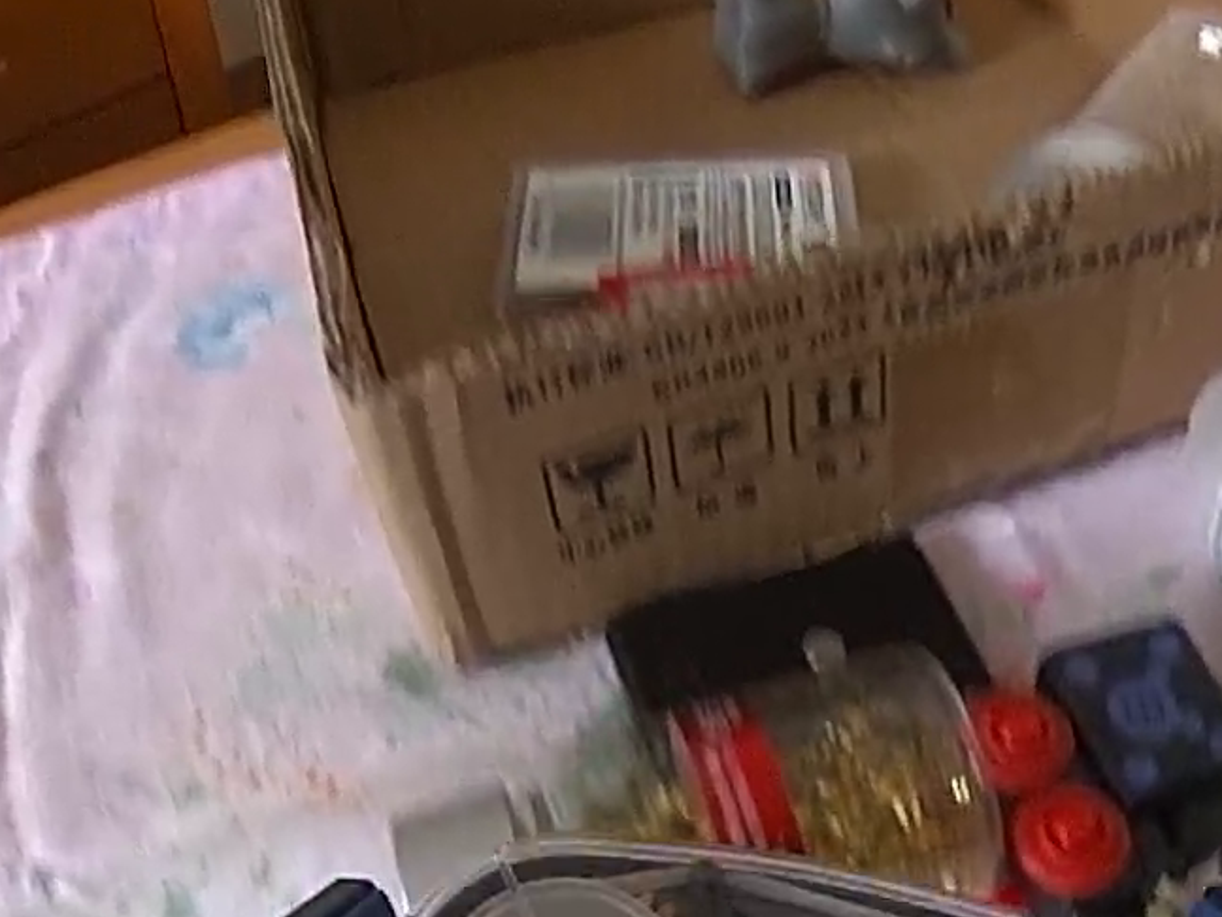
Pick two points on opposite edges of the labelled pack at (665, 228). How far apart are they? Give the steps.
Physical size ≈ 8.5 cm
Edge pixels: (511, 237), (858, 218)
Apparent size = √((858 − 511)² + (237 − 218)²) = 348 px
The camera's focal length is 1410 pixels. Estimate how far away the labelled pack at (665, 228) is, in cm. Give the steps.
Depth = focal length × physical size / apparent size = 1410 × 8.5 / 348 = 34.4 cm
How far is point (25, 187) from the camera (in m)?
1.03
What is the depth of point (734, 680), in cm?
26.9
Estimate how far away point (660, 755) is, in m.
0.24
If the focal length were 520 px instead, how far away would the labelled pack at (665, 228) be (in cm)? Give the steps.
Depth = focal length × physical size / apparent size = 520 × 8.5 / 348 = 12.7 cm
